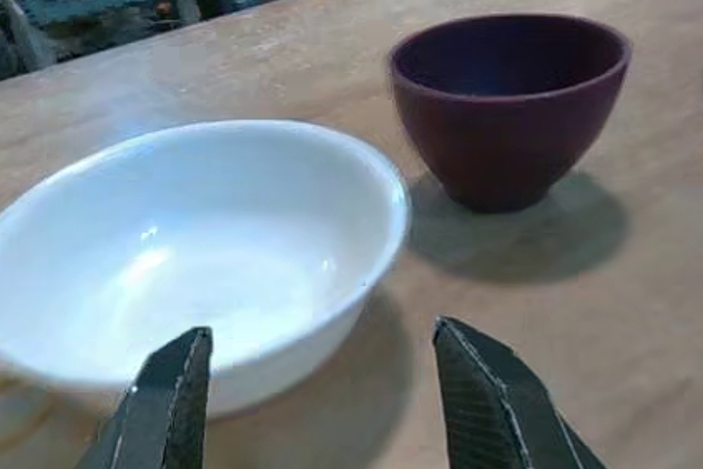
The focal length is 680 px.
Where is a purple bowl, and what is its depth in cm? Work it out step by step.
Position in the image: (509, 103)
Opposite edges: (399, 113), (610, 113)
Size in the image = 610 − 399 = 211 px
Actual size ≈ 8.1 cm
Depth = focal length × actual size ÷ size in the image = 680 × 8.1 ÷ 211 = 26.1 cm
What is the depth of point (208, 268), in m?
0.276
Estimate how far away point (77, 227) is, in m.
0.275
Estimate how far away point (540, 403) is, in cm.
8.1
